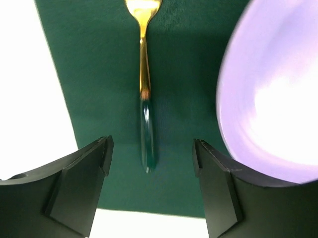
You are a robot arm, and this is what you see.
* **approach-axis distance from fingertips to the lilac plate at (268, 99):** 0.021 metres
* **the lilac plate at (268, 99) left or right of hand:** right
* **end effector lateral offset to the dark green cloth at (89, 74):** 0.047 metres to the left
